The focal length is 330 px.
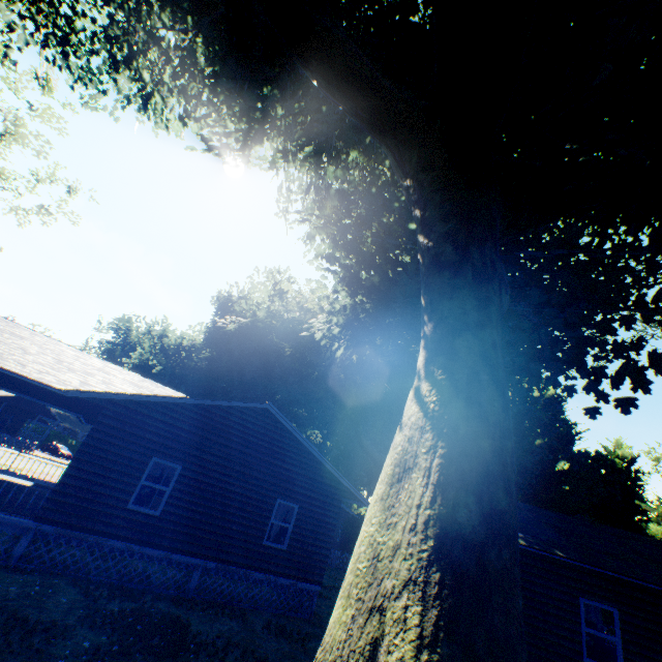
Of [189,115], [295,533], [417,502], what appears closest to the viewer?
[417,502]

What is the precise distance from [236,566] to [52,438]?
223 ft

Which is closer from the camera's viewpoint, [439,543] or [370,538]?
[439,543]

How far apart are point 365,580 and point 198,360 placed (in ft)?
83.1

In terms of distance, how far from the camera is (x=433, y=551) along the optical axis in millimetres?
4918

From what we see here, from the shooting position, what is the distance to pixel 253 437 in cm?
1337

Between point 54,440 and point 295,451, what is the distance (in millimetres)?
65755

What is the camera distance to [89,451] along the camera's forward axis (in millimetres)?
10375

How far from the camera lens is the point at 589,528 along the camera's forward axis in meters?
14.4

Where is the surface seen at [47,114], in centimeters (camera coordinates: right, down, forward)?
(-1429, -1090, 1666)

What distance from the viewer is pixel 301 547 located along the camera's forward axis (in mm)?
13266

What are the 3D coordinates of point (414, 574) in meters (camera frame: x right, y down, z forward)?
(1.23, 3.59, 4.88)

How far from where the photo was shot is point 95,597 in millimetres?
8734

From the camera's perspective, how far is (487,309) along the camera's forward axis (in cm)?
758

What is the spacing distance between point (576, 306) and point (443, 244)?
10.4 m

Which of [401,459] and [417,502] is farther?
[401,459]

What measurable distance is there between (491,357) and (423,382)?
4.95ft

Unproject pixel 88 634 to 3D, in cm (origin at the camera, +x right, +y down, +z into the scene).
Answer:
(-510, 638, 696)

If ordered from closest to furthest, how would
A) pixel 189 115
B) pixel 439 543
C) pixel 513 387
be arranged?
pixel 439 543, pixel 189 115, pixel 513 387

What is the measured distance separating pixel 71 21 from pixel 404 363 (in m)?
24.4

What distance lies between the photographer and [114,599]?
8.92m

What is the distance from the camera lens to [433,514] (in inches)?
206
